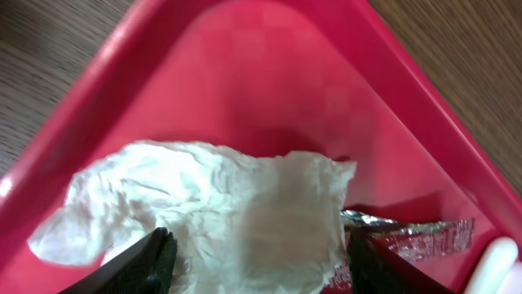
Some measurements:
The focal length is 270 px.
- Align with the red wrapper: left or right? Reply in plain English.
- Hmm, right.
- If the end effector should aim straight at the crumpled white napkin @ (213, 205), what in-plane move is needed? Reply in plain English.
- Adjust 19 mm to the left and 4 mm up.
- How far ahead along the tool axis is the red wrapper from the TCP? Reply in plain English.
- Looks like 42 mm.
- What is the projected distance from the fingertips to the crumpled white napkin along the approach direction? Reply in plain English.
- 15 mm more.
